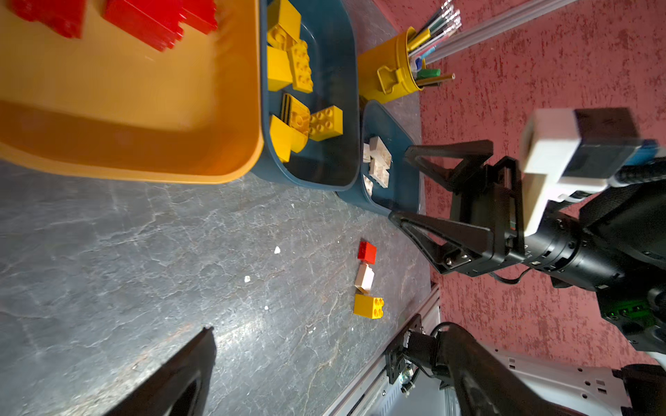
left or right from the gripper to the yellow brick @ (368, 305): Right
forward gap from the jaw tips along the approach axis to the yellow brick @ (368, 305): 226 mm
